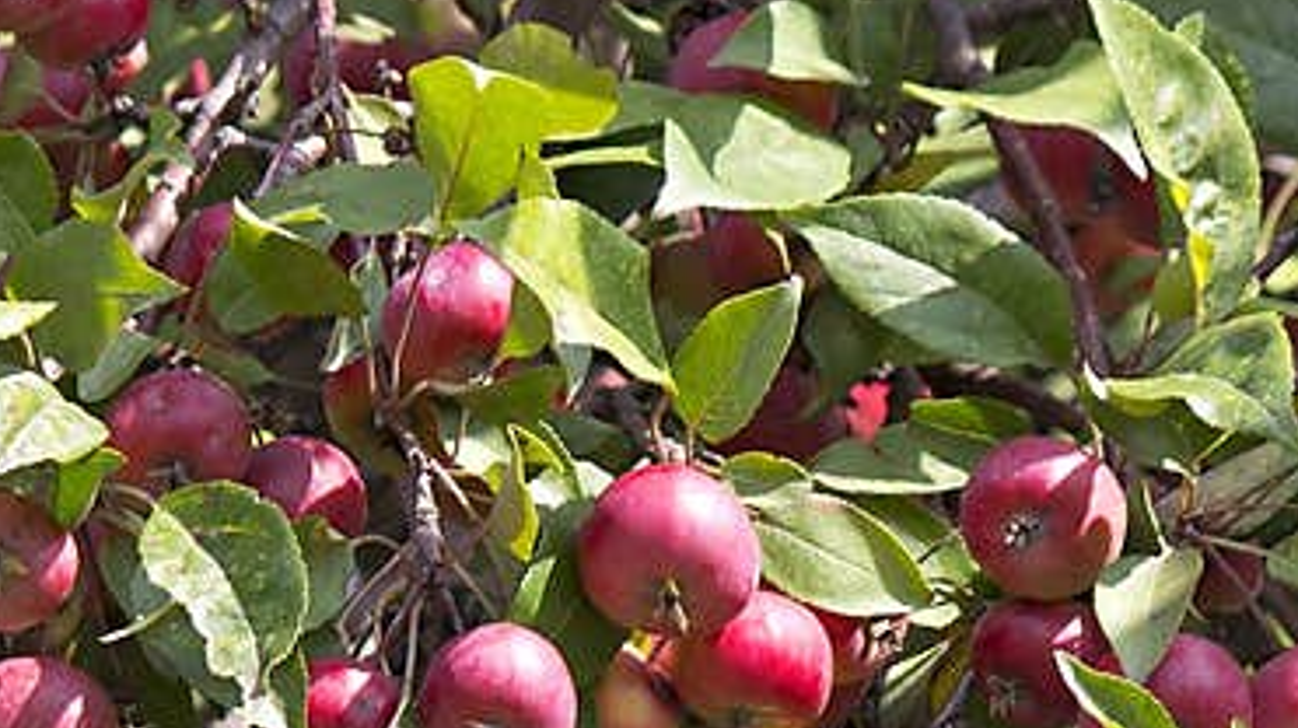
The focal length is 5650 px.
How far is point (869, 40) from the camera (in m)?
1.161
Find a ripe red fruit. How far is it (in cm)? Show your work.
Position in the image: (669, 551)
Edge pixels: (582, 533), (760, 572)
Span in the image = sqrt((760 - 582)^2 + (572 - 533)^2) = 182 px
True span ≈ 3.3 cm
Distance from the camera = focal length * true span / span in the image = 5650 * 3.3 / 182 = 102.4 cm
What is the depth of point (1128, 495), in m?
1.063
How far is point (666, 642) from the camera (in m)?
1.030
